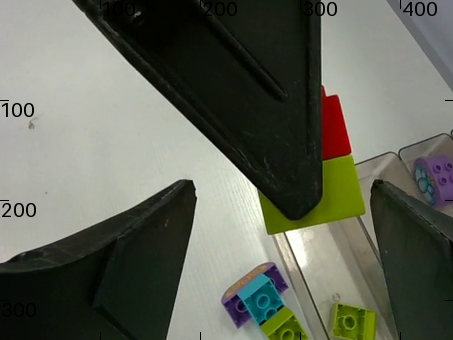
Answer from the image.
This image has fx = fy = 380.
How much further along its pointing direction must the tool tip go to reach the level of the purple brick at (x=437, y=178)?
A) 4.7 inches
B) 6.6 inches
B)
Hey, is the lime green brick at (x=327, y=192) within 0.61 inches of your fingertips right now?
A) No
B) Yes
A)
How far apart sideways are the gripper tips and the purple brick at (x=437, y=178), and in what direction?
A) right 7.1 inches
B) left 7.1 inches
A)
